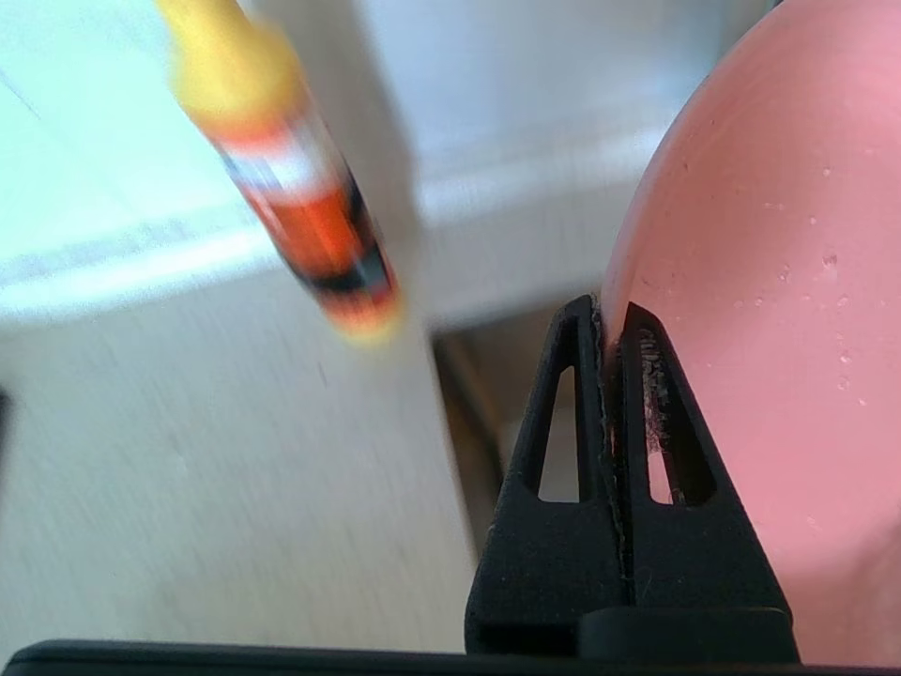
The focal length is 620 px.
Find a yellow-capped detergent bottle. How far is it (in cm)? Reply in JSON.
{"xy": [288, 177], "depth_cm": 31.7}
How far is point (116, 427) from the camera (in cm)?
41.8
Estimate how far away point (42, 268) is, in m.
0.461
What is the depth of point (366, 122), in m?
0.439
